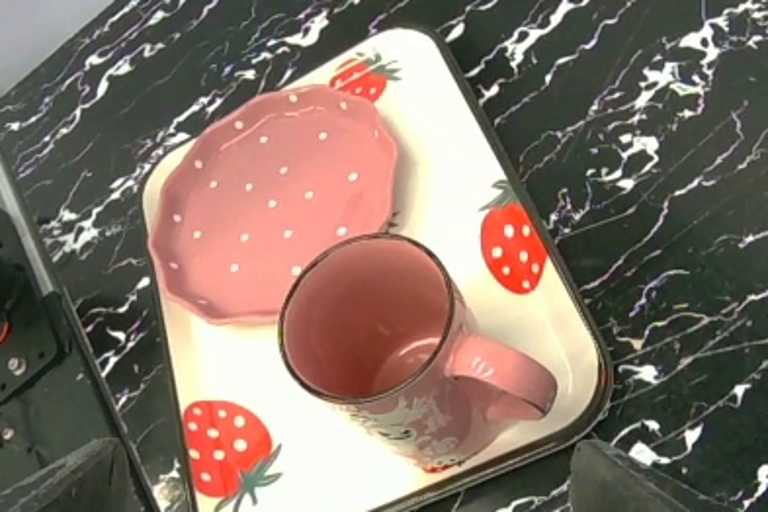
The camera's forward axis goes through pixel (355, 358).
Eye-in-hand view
**Question:** Give me the signed offset of the cup from the camera along each of the axes x right, y down, z forward, in mm.
**Answer:** (12, -9, 408)

